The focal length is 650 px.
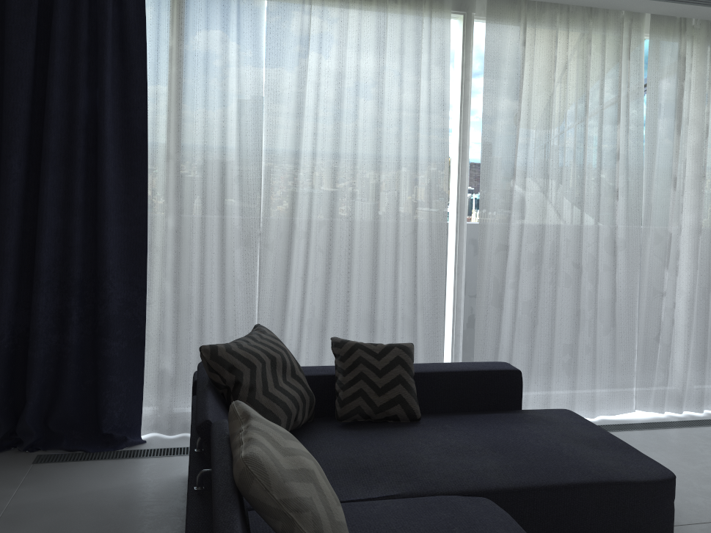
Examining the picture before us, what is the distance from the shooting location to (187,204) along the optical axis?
3525mm

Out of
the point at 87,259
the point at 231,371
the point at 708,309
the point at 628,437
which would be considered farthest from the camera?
the point at 708,309

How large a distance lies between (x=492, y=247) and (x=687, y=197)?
1.40 metres

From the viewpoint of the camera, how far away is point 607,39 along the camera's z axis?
3.96m

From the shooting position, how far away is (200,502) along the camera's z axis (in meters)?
1.95

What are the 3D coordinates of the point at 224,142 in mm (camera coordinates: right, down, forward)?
(-710, -673, 3474)

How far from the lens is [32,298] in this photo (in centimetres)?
330

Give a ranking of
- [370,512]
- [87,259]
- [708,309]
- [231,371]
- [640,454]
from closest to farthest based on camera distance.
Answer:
[370,512], [231,371], [640,454], [87,259], [708,309]

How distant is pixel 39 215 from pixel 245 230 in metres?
1.04

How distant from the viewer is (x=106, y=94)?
326 cm

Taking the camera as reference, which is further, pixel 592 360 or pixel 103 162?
pixel 592 360

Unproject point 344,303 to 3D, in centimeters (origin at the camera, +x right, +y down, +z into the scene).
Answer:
(-6, 21, 377)

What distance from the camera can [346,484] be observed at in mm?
2419

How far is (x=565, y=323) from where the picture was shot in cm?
409

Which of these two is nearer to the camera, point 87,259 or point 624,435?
point 87,259

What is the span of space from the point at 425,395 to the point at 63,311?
1.90 meters

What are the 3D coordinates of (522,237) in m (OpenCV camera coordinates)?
(1.01, -0.17, 3.92)

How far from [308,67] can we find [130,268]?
4.85ft

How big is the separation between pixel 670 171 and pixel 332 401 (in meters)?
2.62

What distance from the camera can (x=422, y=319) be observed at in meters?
3.92

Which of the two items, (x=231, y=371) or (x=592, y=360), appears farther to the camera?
(x=592, y=360)

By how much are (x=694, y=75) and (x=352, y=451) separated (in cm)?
333

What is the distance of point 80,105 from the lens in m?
3.25
